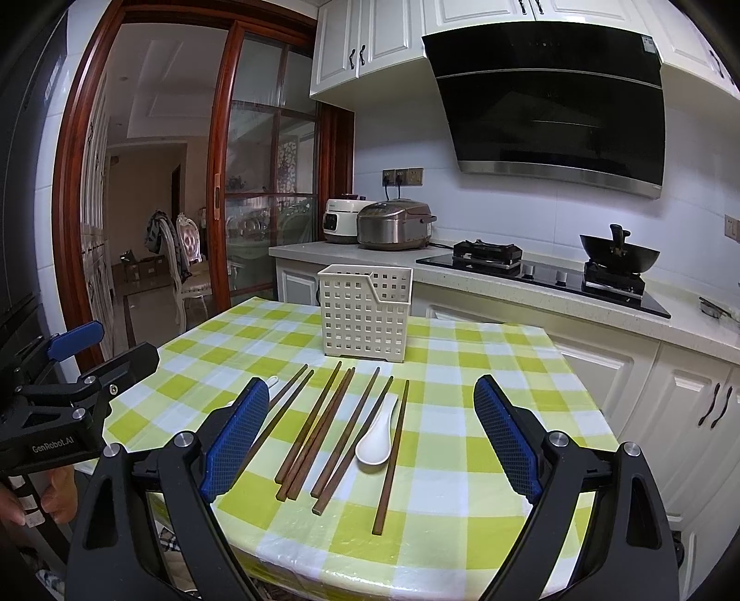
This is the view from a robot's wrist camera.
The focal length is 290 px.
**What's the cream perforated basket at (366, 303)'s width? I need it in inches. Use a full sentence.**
The real-world width of the cream perforated basket at (366, 303) is close to 5.6 inches.

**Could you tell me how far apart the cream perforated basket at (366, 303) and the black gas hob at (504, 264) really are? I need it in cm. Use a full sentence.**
The distance from the cream perforated basket at (366, 303) to the black gas hob at (504, 264) is 61.6 centimeters.

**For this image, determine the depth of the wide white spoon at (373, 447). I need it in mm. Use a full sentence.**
The distance from the camera to the wide white spoon at (373, 447) is 276 millimeters.

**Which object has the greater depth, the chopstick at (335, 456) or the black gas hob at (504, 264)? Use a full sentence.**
As for the chopstick at (335, 456) and the black gas hob at (504, 264), the farther away is the black gas hob.

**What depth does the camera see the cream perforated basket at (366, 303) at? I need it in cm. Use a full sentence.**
Looking through the camera, the cream perforated basket at (366, 303) is about 45.2 centimeters away.

